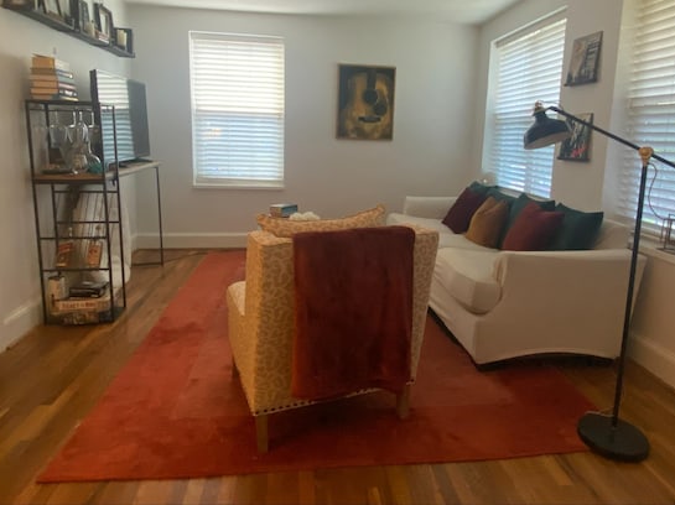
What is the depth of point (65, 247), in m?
3.04
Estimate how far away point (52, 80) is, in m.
2.77
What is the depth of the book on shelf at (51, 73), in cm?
277.0
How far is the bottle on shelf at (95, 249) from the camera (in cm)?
313.5
